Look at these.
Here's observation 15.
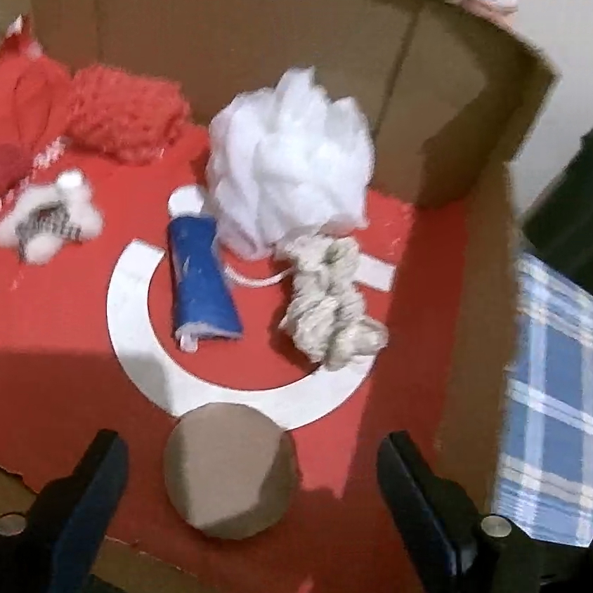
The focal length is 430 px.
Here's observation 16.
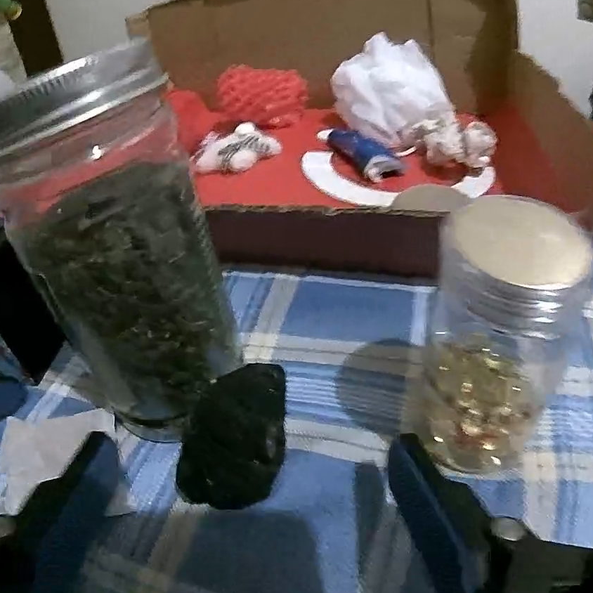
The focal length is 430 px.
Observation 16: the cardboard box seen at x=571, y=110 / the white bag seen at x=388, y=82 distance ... 6.0 in
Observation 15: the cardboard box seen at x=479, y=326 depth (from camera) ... 6.3 in
